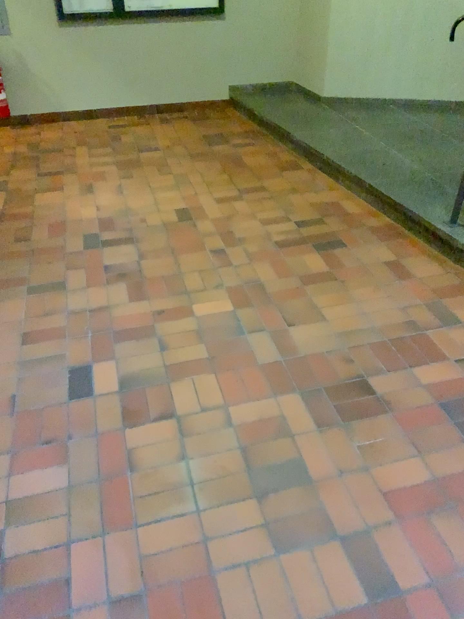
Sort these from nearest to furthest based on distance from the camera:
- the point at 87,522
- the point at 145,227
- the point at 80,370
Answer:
the point at 87,522
the point at 80,370
the point at 145,227

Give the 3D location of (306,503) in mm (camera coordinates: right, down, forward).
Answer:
(251, 660, 1696)

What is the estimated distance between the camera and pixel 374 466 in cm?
181

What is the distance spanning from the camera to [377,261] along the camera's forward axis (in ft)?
9.61

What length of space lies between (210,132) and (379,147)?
1.61 metres

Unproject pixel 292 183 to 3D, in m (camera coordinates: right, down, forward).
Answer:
(0.46, -0.88, 3.82)

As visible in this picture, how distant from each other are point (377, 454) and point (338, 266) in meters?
1.29

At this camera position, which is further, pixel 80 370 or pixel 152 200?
pixel 152 200

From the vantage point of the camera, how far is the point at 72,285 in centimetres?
276

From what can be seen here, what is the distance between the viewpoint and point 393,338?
7.81 ft

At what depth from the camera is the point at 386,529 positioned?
5.31 feet

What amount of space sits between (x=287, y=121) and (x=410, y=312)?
271 centimetres

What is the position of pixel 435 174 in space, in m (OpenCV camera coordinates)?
(1.40, -0.88, 3.53)

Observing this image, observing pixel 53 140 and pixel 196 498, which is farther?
pixel 53 140

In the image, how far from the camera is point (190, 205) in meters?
3.55

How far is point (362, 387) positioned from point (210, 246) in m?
1.35

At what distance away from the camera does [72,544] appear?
1.59 metres

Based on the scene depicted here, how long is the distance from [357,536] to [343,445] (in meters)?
0.35

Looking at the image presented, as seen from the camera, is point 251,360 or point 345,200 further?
point 345,200

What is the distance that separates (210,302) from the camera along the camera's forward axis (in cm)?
263

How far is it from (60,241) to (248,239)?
45.5 inches

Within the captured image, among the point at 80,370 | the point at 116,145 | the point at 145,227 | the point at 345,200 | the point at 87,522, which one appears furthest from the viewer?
the point at 116,145

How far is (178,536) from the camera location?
1.60 meters
